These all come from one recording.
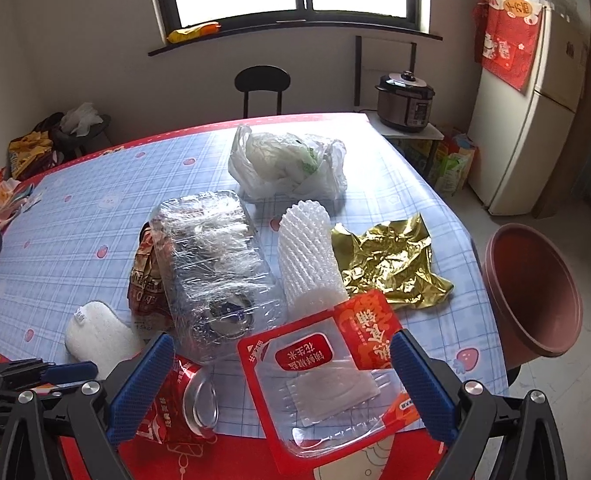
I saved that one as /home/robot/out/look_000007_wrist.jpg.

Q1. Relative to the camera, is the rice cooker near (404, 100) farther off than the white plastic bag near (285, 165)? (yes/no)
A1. Yes

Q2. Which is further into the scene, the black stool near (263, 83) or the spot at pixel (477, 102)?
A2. The spot at pixel (477, 102)

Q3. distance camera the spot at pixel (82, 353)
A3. 9.0 inches

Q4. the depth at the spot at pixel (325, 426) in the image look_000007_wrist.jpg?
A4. 8.0 inches

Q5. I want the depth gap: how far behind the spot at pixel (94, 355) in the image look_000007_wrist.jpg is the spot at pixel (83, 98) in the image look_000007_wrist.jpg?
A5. 30.2 inches

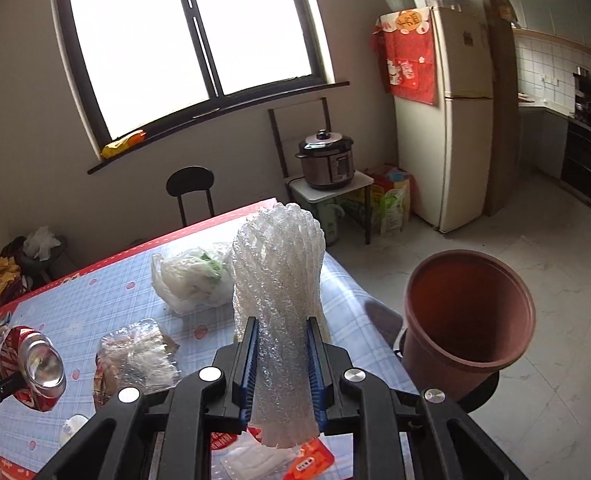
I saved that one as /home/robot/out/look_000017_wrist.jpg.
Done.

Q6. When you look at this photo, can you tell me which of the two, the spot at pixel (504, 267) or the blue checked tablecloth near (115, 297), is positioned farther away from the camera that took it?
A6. The blue checked tablecloth near (115, 297)

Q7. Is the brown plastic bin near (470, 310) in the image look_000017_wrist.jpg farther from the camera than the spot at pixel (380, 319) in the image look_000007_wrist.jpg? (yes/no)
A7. Yes

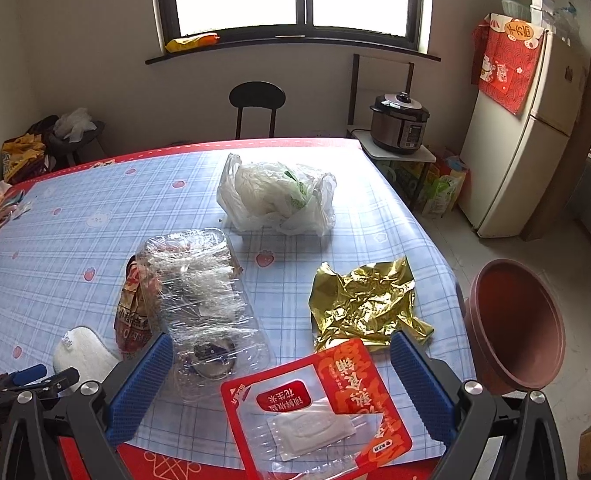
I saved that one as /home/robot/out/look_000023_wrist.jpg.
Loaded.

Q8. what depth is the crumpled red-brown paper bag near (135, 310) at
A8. 9.3 inches

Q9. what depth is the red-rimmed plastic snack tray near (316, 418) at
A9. 9.0 inches

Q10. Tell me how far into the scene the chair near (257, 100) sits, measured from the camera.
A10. 38.7 inches

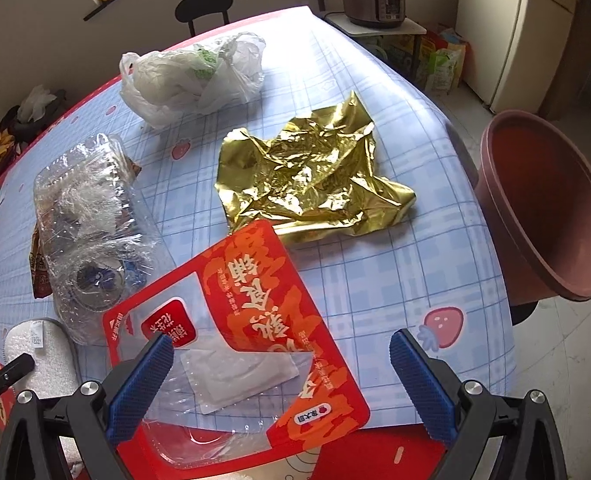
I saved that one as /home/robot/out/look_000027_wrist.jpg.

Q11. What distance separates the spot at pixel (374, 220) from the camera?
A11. 6.9 inches

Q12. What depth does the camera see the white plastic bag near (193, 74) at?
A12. 9.4 inches

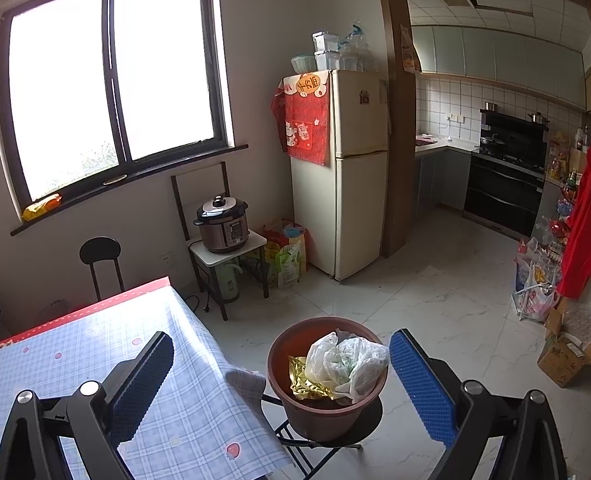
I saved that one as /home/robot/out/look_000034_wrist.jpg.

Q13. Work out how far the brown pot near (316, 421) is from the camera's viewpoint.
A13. 17.7 inches

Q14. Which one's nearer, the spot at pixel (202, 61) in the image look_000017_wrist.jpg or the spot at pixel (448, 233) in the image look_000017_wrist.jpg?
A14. The spot at pixel (202, 61) in the image look_000017_wrist.jpg

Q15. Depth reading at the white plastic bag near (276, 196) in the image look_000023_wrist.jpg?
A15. 14.6 inches

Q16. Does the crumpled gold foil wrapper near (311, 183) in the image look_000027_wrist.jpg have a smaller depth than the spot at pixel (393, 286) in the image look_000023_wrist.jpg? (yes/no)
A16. Yes

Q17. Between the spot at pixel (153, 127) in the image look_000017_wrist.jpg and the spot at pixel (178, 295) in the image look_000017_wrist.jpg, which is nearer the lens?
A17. The spot at pixel (178, 295) in the image look_000017_wrist.jpg

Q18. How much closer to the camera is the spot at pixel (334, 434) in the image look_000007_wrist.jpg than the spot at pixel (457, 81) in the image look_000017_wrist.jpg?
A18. 32.1 inches

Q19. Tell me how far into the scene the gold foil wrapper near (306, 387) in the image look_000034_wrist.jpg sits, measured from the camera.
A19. 19.6 inches

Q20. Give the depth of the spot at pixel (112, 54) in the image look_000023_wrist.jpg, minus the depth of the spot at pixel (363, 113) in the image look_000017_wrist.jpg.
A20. -28.5 inches

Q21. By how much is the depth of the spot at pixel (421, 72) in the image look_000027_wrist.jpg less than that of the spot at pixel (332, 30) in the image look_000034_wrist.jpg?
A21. 23.7 inches

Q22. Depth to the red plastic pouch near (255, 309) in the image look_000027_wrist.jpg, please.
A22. 5.3 inches

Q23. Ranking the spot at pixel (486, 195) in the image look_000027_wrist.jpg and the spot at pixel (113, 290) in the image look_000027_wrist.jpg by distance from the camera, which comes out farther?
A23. The spot at pixel (486, 195) in the image look_000027_wrist.jpg

